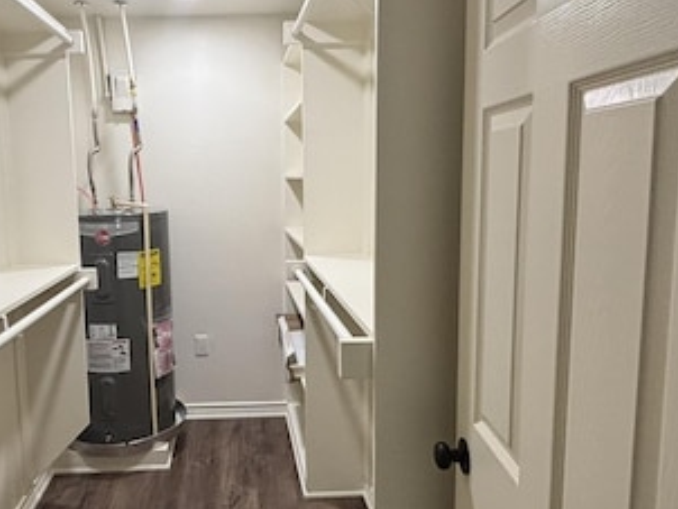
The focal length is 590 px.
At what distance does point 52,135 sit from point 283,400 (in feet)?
6.42

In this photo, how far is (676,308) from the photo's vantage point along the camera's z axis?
0.57 m

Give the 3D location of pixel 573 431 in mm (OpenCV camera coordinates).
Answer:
(270, 211, 766)

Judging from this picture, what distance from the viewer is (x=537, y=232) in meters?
0.84

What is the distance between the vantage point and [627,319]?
2.15ft

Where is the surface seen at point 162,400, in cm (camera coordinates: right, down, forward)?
(-92, 74, 291)

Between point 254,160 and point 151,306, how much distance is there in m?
1.00

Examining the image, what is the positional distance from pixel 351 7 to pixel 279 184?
117 cm

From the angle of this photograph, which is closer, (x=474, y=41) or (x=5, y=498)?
(x=474, y=41)

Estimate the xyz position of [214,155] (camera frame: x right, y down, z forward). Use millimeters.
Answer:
(-712, -552, 3188)

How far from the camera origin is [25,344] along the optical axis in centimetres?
237

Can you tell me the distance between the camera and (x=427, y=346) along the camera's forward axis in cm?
120

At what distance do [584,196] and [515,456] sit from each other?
43cm

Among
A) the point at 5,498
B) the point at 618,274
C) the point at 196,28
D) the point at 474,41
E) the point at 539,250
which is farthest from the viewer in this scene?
the point at 196,28

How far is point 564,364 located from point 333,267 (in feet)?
5.00

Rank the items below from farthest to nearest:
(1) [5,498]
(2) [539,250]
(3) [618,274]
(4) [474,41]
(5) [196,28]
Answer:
(5) [196,28] > (1) [5,498] > (4) [474,41] > (2) [539,250] > (3) [618,274]

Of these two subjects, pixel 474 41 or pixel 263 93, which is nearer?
pixel 474 41

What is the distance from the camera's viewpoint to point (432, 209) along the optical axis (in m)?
1.16

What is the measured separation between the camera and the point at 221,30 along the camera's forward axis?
10.2 feet

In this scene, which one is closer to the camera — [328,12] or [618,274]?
[618,274]

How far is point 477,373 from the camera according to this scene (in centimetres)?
108

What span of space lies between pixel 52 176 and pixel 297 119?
122cm

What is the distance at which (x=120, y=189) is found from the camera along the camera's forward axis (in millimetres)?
3144
